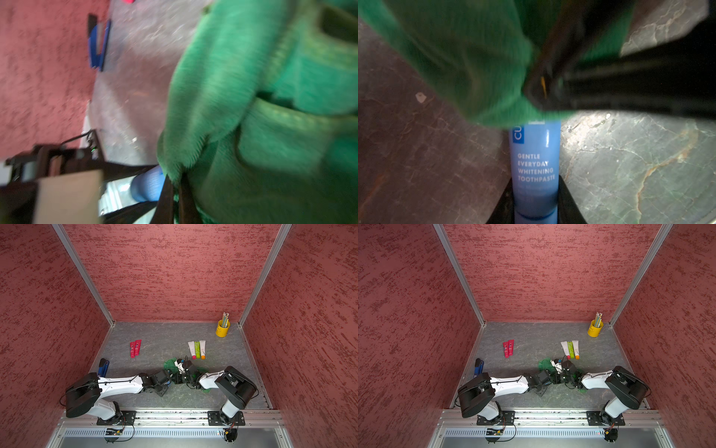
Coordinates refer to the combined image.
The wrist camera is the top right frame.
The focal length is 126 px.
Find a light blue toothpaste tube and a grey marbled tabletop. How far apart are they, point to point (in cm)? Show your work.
Light blue toothpaste tube: at (535, 168), depth ≈ 6.9 cm
Grey marbled tabletop: at (628, 165), depth ≈ 9.9 cm
Gap in the image plane ≈ 7.4 cm
Depth gap = 9.9 - 6.9 = 3.0 cm
Straight-line distance = √(gap in the image plane² + depth gap²) = √(7.4² + 3.0²) = 8.0 cm
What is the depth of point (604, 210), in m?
0.10
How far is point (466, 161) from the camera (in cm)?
9.5
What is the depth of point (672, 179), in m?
0.10
